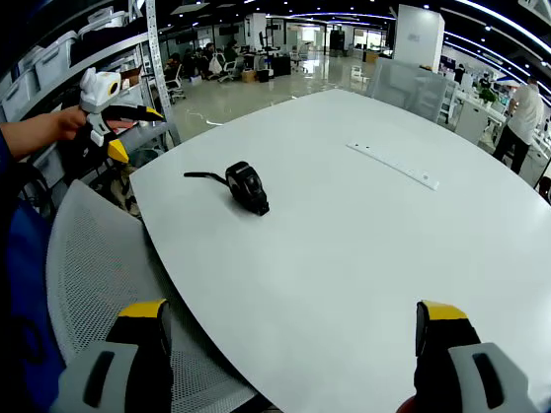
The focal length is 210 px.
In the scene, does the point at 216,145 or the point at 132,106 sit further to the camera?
the point at 216,145

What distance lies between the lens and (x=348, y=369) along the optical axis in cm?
20.8

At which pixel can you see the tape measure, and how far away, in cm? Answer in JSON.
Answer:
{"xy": [246, 184], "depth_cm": 38.9}

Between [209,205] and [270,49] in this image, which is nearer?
[209,205]

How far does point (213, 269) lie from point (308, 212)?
211 millimetres

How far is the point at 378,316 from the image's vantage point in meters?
0.256

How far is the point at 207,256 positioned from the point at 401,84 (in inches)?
48.60

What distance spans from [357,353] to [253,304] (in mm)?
172

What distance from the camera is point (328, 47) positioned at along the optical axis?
193.32 inches

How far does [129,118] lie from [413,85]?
1.256m

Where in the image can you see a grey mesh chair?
[101, 261]

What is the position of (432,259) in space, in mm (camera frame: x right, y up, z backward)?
(297, -102, -306)

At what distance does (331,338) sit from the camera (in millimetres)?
245

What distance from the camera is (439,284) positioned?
269 mm

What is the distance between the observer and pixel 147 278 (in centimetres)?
31.5

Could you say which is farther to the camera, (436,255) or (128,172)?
(128,172)

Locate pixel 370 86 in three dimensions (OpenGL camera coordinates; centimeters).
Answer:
(56.1, 72.6, -101.1)

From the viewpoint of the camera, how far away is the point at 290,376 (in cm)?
21.1

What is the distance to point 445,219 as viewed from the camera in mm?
365
